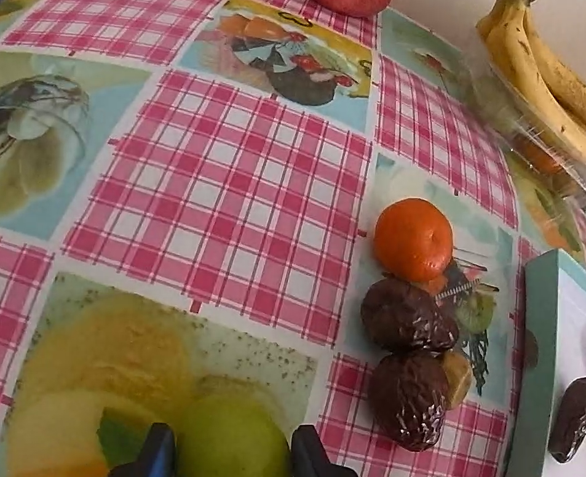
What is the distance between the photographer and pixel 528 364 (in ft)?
0.62

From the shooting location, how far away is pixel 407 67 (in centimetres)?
29.5

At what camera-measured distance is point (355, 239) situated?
0.619 ft

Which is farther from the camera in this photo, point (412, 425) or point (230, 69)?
point (230, 69)

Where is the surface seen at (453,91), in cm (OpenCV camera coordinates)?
(15.0, -14.3, 31.2)

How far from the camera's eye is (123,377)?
0.404 feet

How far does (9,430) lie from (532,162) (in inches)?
16.90

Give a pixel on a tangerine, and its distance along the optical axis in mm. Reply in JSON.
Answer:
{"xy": [412, 240], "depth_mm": 166}

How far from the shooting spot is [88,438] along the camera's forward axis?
108 millimetres

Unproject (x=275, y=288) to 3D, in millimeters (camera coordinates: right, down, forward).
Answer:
(-7, 21, 161)

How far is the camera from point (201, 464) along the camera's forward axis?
9.3cm

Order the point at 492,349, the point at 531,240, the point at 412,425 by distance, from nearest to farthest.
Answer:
the point at 412,425
the point at 492,349
the point at 531,240

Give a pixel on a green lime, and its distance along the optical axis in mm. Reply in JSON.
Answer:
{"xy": [231, 469], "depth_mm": 92}

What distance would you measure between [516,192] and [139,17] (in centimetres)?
30.0

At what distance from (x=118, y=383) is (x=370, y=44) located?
31.1 cm

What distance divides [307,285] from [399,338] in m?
0.05

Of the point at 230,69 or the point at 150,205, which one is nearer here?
the point at 150,205

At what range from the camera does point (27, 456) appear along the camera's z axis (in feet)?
0.31

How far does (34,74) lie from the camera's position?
0.559 feet
